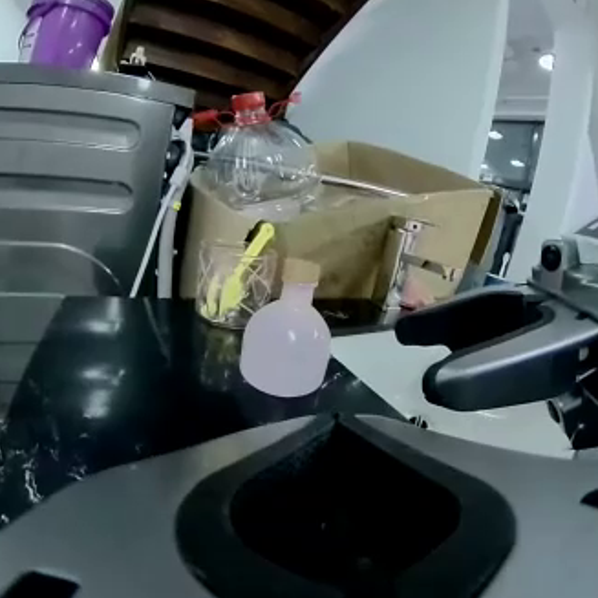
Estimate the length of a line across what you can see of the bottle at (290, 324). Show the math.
Actual size: about 10.8 cm
Endpoints: (278, 397), (300, 265)
Apparent size = sqrt((300 - 278)^2 + (397 - 265)^2) = 134 px
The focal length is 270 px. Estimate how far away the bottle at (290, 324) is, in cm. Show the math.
Distance = focal length * actual size / apparent size = 270 * 10.8 / 134 = 21.8 cm
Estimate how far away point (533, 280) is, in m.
0.18
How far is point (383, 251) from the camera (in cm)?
52.6
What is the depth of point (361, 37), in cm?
147.1
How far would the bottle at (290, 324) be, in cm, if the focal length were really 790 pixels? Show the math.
Distance = focal length * actual size / apparent size = 790 * 10.8 / 134 = 63.7 cm
